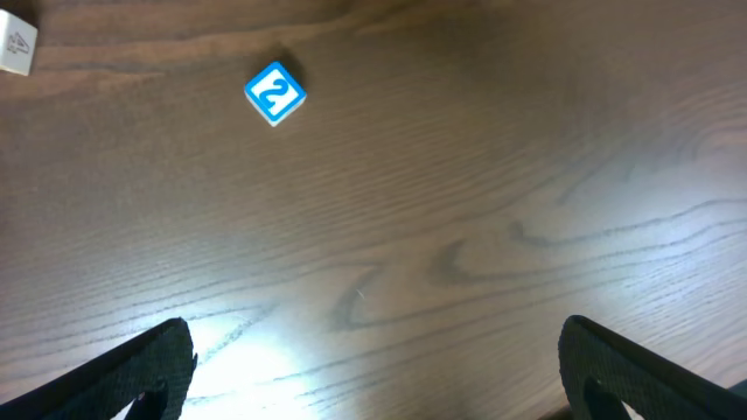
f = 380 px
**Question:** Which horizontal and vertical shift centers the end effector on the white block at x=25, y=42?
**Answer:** 0.212 m left, 0.068 m up.

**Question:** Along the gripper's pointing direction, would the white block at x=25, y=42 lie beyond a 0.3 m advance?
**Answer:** No.

